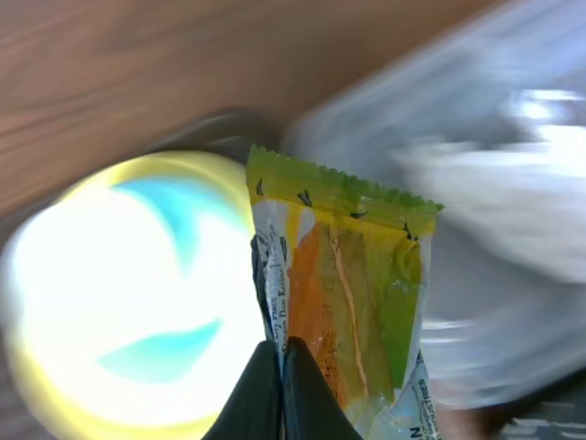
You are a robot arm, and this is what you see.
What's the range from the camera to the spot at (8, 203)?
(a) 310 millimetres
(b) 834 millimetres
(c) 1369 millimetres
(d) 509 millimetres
(a)
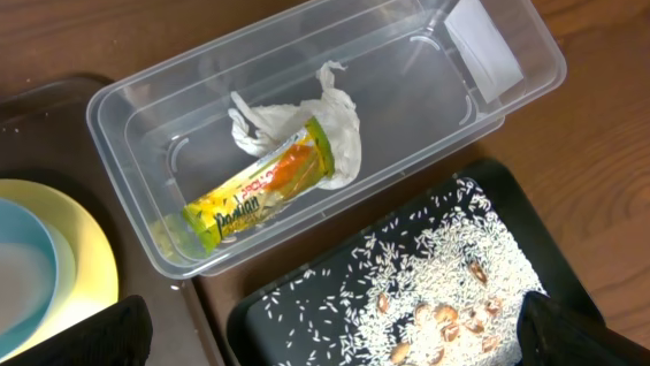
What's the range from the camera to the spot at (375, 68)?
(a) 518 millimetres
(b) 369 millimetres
(b)
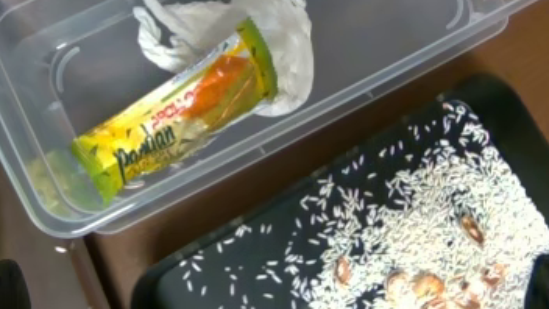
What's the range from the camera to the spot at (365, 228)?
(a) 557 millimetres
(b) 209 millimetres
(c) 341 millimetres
(c)
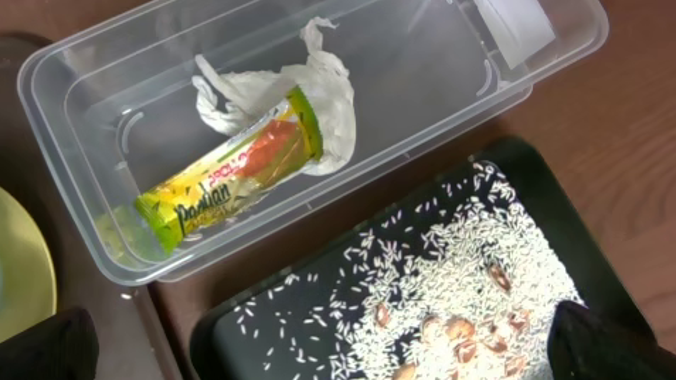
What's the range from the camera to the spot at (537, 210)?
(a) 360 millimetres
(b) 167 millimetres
(a)
